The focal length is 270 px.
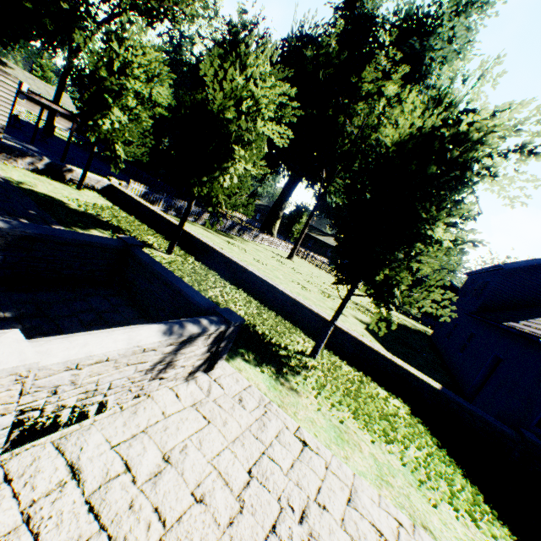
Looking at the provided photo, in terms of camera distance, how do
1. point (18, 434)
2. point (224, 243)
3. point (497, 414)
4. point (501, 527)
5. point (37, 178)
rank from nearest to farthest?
point (18, 434)
point (501, 527)
point (497, 414)
point (37, 178)
point (224, 243)

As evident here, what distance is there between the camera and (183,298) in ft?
16.9

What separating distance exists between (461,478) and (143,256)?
309 inches

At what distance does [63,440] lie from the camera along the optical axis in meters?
2.69

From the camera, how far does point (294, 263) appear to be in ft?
98.5

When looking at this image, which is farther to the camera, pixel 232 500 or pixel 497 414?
pixel 497 414

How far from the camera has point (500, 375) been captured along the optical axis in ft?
32.8

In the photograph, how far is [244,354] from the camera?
19.6ft

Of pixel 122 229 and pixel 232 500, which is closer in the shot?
pixel 232 500

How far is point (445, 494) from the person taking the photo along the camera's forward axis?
4.74 metres

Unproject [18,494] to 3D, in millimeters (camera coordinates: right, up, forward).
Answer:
(-2031, -1800, 2178)

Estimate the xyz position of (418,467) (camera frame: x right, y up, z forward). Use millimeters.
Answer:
(2786, -3728, 5109)

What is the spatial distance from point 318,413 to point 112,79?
45.6ft

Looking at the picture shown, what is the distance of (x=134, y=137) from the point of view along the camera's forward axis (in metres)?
13.5

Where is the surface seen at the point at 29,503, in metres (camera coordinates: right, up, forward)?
(-1.92, -1.86, 2.16)

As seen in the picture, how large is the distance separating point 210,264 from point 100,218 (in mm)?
4546

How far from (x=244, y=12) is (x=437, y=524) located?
30.1m

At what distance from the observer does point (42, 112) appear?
19719 millimetres

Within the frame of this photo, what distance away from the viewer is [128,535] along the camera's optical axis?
2262 mm

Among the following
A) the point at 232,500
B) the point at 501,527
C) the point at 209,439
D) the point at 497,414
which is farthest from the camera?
the point at 497,414

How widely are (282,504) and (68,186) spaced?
15.4 meters

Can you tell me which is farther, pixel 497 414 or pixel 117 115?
pixel 117 115

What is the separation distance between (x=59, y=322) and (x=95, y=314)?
0.63 metres
